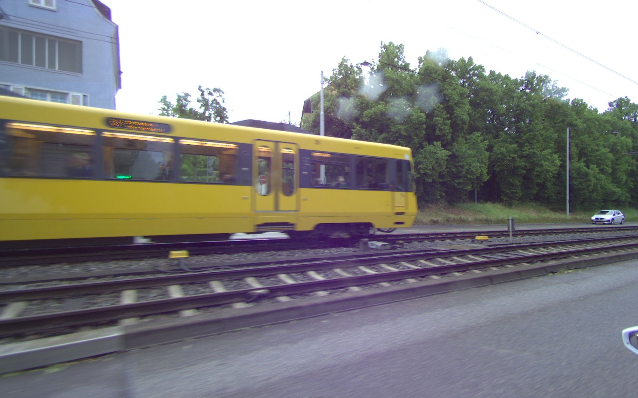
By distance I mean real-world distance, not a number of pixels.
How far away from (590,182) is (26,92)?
52492 millimetres

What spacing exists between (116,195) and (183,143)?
331 centimetres

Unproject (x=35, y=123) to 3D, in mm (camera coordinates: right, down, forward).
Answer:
(-6234, -1626, 7136)

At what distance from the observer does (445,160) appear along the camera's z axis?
30.5 meters

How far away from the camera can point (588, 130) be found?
45.4m

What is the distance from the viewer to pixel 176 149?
1080 cm

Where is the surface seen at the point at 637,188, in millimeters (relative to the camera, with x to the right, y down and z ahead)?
(53529, -2057, 55441)

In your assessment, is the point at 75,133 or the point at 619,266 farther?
the point at 75,133

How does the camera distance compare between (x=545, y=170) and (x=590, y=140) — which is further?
(x=590, y=140)

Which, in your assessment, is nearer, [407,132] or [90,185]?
[90,185]

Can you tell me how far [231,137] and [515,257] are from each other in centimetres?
815

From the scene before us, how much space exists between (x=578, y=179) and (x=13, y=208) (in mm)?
49255

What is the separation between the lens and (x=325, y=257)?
8.59 m

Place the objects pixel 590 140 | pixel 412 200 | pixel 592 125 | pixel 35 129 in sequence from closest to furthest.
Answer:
pixel 35 129
pixel 412 200
pixel 590 140
pixel 592 125

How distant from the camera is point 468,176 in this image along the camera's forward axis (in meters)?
32.2

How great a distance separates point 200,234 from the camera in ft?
29.4

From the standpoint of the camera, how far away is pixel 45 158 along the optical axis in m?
7.18

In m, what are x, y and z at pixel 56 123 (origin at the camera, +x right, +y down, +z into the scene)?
(-5.91, -1.67, 7.30)

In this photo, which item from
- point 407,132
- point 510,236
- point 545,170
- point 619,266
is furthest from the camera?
point 545,170

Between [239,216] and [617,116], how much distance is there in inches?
2901

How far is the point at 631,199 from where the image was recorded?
55.4m

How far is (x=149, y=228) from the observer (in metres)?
8.21

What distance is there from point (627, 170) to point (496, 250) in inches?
2553
